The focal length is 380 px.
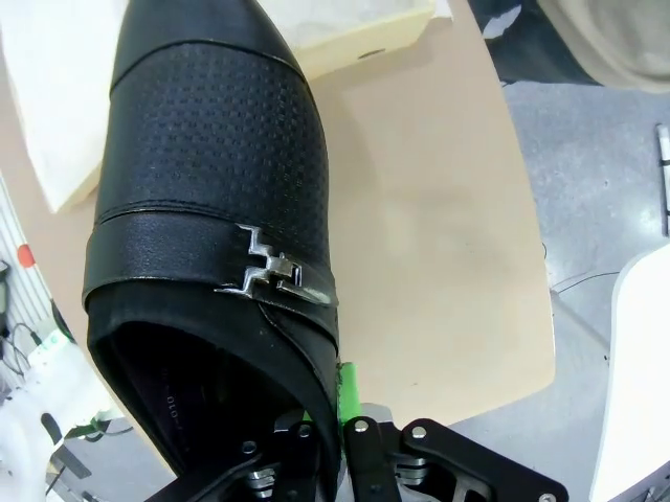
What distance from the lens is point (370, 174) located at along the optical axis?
0.354 meters

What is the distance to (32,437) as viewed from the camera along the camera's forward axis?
0.406 m

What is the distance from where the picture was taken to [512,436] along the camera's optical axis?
1529mm

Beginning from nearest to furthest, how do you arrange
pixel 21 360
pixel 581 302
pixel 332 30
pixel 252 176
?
1. pixel 252 176
2. pixel 332 30
3. pixel 21 360
4. pixel 581 302

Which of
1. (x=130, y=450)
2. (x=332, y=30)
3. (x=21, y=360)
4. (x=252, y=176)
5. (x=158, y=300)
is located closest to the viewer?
(x=158, y=300)

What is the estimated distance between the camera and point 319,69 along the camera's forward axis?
0.957 ft

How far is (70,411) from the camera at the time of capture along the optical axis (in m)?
0.509

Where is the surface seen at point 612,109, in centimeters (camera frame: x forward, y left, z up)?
(108.6, -105.1, 56.9)

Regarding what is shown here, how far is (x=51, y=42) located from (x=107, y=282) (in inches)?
15.42

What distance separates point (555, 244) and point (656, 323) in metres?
0.973

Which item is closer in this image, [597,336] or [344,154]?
[344,154]

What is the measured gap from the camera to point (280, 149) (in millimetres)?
114

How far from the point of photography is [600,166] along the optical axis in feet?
3.833

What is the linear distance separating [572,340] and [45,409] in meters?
1.734

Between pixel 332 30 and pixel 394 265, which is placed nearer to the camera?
pixel 332 30

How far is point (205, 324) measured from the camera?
0.273 ft

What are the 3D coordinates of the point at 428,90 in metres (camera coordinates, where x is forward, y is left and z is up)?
(0.327, -0.088, 0.159)

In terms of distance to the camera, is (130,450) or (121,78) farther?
(130,450)

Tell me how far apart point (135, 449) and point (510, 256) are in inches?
82.51

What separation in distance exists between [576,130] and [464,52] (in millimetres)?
1146

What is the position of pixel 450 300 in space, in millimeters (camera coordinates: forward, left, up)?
(391, -123, -44)

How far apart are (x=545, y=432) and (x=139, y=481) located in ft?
7.402

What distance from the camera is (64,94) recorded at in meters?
0.288
